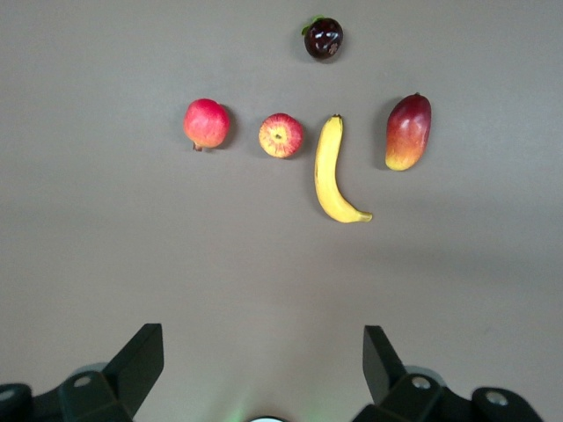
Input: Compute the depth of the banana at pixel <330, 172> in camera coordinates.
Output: 57.5 centimetres
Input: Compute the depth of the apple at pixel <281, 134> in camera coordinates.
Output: 54.4 centimetres
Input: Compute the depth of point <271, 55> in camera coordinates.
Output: 58.2 centimetres
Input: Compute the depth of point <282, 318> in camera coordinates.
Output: 67.4 centimetres
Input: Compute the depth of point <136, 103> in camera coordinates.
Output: 62.0 centimetres
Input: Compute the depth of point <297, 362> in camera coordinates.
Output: 68.9 centimetres
